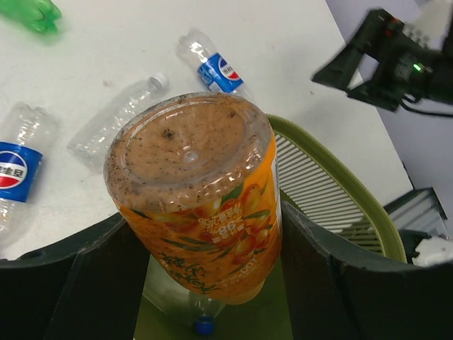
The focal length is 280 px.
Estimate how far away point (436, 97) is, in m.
0.31
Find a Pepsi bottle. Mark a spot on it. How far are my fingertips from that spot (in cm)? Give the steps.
Where the fingertips would meet: at (215, 205), depth ≈ 14.9 cm
Pepsi bottle: at (195, 49), depth ≈ 57.1 cm
Forward = object depth − fingertip depth = 57.1 − 14.9 = 42.2 cm
Right of the fingertips ≈ -5.5 cm
Down from the fingertips ≈ -27.2 cm
Distance = √(forward² + right² + down²) = √(42.2² + (-5.5)² + (-27.2)²) = 50.5 cm
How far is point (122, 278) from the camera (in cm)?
10.0
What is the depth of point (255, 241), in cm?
10.3
